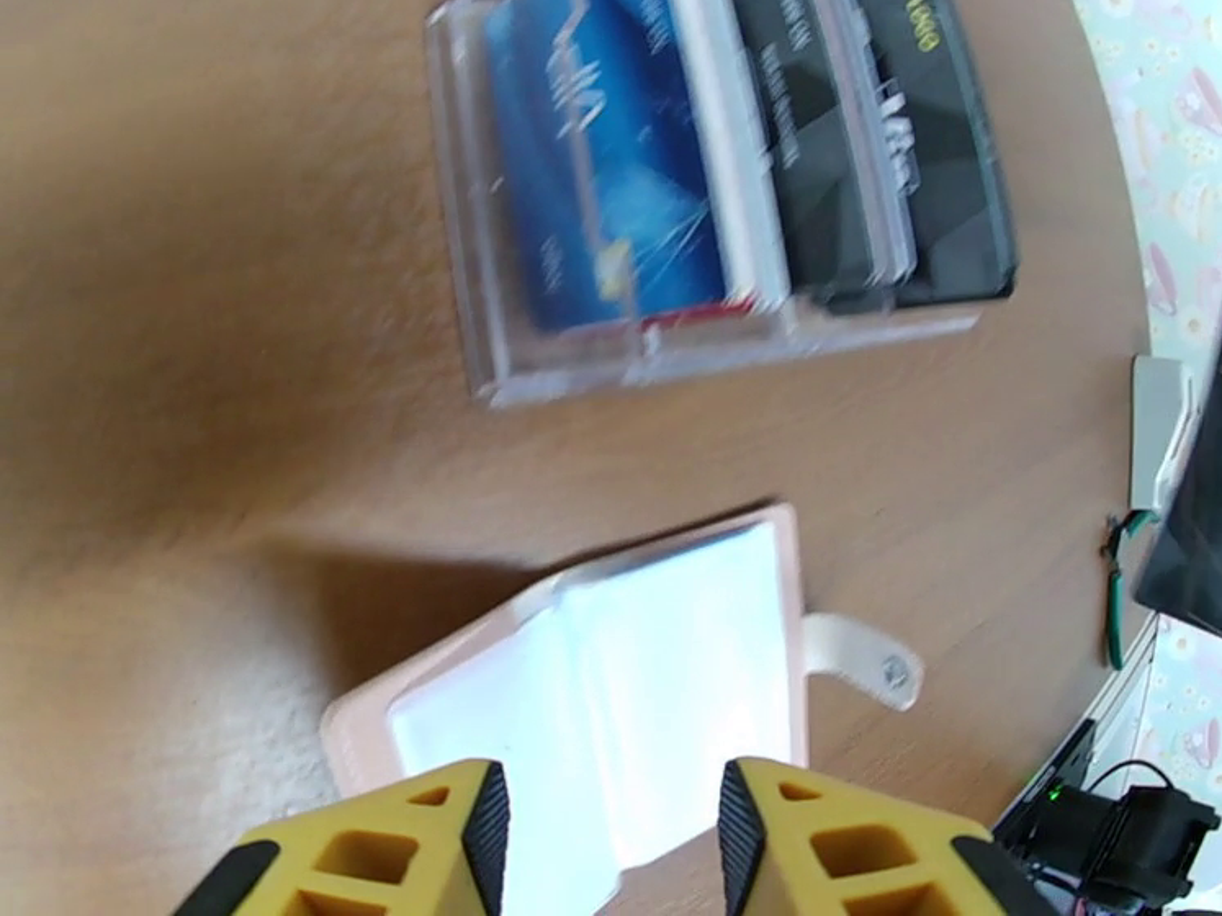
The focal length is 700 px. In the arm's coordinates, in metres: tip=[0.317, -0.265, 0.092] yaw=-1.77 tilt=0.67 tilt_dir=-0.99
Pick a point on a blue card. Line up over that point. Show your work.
Blue card: pixel (583, 51)
Going straight down, the gripper lands at: (466, 627)
Offset right in the image ≈ 0.013 m
Offset up in the image ≈ 0.130 m
Image right, in the arm's axes = (cos(yaw), sin(yaw)) = (cos(-1.77), sin(-1.77)) = (-0.198, -0.980)
Image up, in the arm's axes = (-sin(yaw), cos(yaw)) = (0.980, -0.198)
Move = offset right × image right + offset up × image up = 0.013 × (-0.198, -0.980) + 0.130 × (0.980, -0.198) = (0.125, -0.038) m
New position = tip + move = (0.317, -0.265) + (0.125, -0.038) = (0.442, -0.303) m
Length of the move = √(0.125² + (-0.038)²) = 0.131 m
Lined up before moving (within 0.02 m)? 0.131 ≥ 0.02, so no
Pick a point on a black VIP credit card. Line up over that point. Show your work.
Black VIP credit card: pixel (943, 151)
Going straight down, the gripper lands at: (466, 627)
Offset right in the image ≈ 0.096 m
Offset up in the image ≈ 0.117 m
Image right, in the arm's axes = (cos(yaw), sin(yaw)) = (cos(-1.77), sin(-1.77)) = (-0.198, -0.980)
Image up, in the arm's axes = (-sin(yaw), cos(yaw)) = (0.980, -0.198)
Move = offset right × image right + offset up × image up = 0.096 × (-0.198, -0.980) + 0.117 × (0.980, -0.198) = (0.096, -0.117) m
New position = tip + move = (0.317, -0.265) + (0.096, -0.117) = (0.413, -0.382) m
Length of the move = √(0.096² + (-0.117)²) = 0.151 m
Lined up before moving (within 0.02 m)? 0.151 ≥ 0.02, so no
